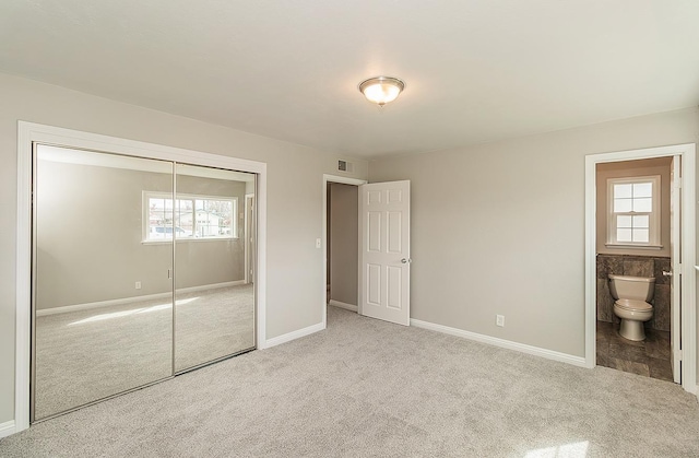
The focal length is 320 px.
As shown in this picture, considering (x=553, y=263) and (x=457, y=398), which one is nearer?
(x=457, y=398)

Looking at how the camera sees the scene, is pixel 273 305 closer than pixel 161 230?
No

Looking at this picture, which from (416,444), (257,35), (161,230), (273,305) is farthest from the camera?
(273,305)

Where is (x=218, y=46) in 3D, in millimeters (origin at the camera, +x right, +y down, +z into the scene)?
(-756, -1056, 1868)

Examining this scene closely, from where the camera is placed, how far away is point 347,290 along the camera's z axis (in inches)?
221

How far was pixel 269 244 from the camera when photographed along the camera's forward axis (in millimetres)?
3848

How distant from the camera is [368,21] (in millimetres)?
1627

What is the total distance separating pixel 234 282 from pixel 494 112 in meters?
3.21

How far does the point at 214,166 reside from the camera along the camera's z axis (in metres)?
3.38

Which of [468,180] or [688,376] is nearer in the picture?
[688,376]

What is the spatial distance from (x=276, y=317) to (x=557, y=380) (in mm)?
3004

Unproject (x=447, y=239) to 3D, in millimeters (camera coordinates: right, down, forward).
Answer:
(1325, 148, 4375)

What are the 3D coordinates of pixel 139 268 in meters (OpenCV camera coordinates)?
(-1.96, 0.37, 3.00)

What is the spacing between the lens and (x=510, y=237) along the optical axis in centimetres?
384

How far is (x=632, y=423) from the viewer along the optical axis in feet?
7.76

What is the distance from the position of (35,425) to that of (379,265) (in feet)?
12.7

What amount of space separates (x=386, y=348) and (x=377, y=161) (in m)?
2.83

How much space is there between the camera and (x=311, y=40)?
1803mm

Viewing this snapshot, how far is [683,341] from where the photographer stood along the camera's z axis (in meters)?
2.87

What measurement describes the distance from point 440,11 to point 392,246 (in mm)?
3491

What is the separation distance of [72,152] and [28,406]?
1.90m

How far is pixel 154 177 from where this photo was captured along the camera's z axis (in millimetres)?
3018

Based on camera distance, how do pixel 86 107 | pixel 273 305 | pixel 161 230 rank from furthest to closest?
pixel 273 305, pixel 161 230, pixel 86 107
